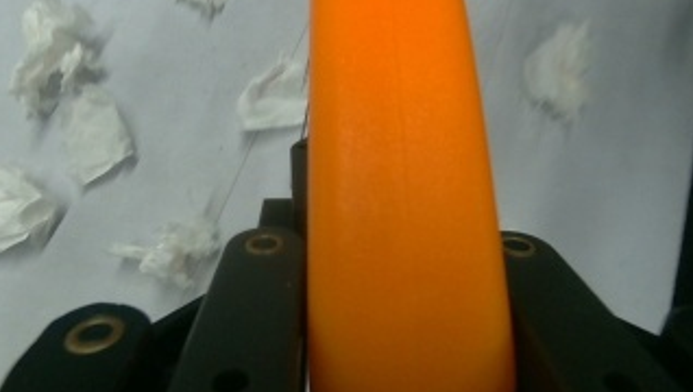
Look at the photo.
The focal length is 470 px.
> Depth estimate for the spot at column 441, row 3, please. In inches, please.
~3.4 inches.
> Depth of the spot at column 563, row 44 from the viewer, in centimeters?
~24.6 centimeters.
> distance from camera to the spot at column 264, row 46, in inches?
~8.9 inches.
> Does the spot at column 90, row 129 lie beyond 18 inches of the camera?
No.
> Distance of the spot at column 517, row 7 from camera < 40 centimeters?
Yes.
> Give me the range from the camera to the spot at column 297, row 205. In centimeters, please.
~10.1 centimeters.
